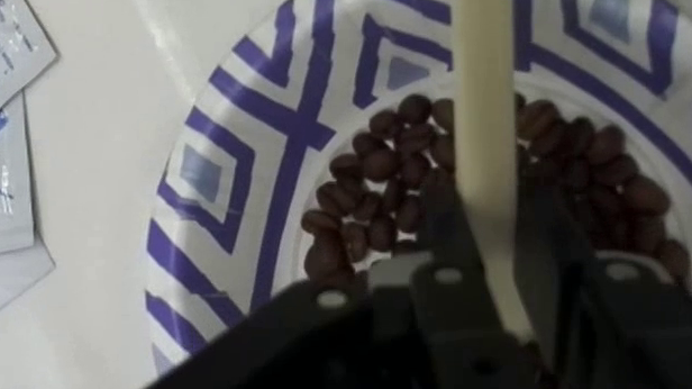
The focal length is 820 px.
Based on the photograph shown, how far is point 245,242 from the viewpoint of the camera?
0.220m

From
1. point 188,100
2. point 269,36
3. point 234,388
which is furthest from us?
point 188,100

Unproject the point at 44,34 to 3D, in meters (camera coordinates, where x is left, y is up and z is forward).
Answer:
(0.097, 0.052, 0.263)

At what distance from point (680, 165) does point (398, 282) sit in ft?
0.278

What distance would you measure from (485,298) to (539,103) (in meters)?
0.093

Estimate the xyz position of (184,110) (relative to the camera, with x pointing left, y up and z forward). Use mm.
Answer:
(48, 25, 245)

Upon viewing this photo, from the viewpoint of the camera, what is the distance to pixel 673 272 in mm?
190

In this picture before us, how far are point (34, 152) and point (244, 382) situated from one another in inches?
7.28

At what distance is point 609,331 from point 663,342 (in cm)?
1.1

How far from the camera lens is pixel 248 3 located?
23.9 cm

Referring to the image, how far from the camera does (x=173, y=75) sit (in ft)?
0.808

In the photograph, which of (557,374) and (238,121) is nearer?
(557,374)

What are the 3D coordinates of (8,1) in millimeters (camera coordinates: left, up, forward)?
(111, 64, 268)

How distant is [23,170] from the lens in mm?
260

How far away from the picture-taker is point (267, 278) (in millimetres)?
224

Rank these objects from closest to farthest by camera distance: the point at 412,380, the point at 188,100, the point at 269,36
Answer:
the point at 412,380 → the point at 269,36 → the point at 188,100

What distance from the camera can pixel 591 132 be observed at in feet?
0.654

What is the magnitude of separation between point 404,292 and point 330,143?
9.4 cm

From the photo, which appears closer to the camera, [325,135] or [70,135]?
[325,135]

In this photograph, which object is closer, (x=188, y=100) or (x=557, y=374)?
(x=557, y=374)

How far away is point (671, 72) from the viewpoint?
177 millimetres

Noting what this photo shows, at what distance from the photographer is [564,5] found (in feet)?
0.602

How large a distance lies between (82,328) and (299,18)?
0.118 m
